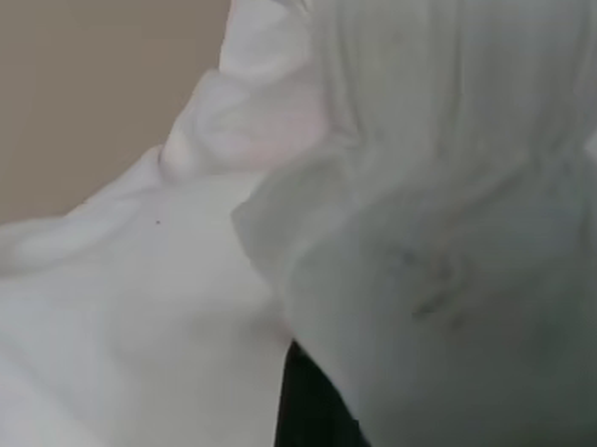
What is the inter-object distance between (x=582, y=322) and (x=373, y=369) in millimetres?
25

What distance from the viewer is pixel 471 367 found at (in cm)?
7.8

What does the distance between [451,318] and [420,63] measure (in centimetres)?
3.2

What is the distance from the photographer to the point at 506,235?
0.08 meters

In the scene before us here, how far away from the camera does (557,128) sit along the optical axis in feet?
0.27

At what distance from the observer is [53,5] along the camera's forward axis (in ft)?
0.74

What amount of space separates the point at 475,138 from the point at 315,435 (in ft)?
0.14

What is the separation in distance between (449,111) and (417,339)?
0.03 m

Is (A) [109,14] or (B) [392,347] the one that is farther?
(A) [109,14]

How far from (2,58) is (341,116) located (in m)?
0.17

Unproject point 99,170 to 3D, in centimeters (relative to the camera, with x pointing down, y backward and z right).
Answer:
(-1.6, -20.3, -5.8)

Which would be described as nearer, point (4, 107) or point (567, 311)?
point (567, 311)

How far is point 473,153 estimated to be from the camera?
82 mm

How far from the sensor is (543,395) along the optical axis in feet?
0.24

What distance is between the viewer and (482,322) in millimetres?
78

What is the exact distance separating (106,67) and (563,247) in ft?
0.57

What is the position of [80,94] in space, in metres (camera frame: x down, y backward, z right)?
(-0.041, -0.213, -0.068)

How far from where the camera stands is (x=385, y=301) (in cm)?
8.2

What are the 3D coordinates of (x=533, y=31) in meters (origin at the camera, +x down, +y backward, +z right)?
(-0.025, -0.081, 0.030)

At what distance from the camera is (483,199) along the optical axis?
8.0 centimetres
